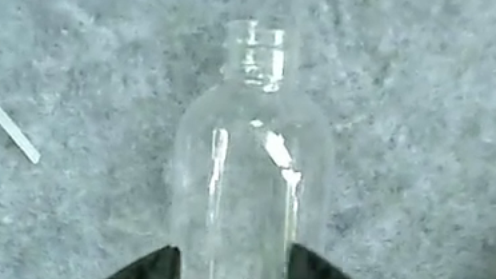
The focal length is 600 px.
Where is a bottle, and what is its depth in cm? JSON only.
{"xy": [255, 142], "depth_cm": 16.1}
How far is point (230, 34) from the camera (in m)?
0.162
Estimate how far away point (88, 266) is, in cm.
18.7
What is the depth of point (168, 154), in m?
0.174
